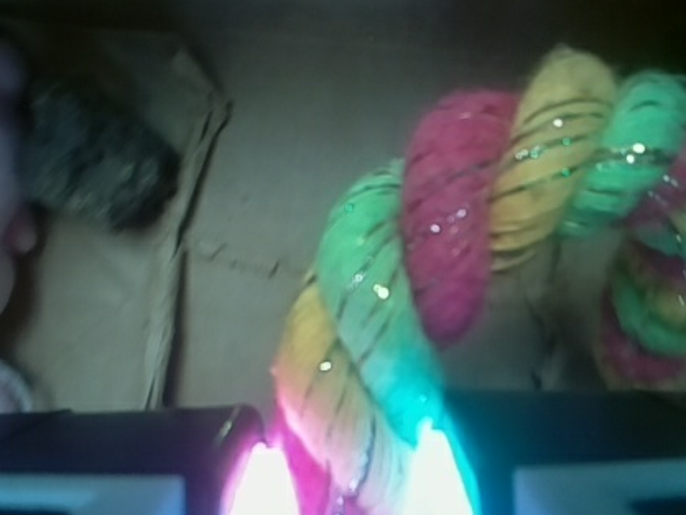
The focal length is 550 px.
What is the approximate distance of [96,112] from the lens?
0.120 meters

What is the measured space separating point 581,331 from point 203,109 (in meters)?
0.117

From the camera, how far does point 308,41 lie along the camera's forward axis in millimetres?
142

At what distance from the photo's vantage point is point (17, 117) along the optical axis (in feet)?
0.410

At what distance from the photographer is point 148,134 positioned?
0.429 ft

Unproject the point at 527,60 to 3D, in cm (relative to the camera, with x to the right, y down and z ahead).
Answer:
(5.0, -5.3, 14.5)

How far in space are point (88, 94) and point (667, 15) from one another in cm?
14.2

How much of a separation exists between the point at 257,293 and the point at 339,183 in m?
0.037

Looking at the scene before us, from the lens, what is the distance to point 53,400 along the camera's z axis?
142 mm

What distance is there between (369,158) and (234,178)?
36 mm

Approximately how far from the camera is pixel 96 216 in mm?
122

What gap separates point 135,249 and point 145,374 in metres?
0.033

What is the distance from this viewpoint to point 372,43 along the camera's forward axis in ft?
0.468

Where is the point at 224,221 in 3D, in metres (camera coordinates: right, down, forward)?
(-0.031, -0.010, 0.144)

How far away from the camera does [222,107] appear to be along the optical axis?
0.466 ft

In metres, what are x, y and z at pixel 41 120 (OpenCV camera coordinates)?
(-0.067, -0.030, 0.116)

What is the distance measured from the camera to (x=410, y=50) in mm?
144

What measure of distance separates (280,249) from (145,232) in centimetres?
3.6
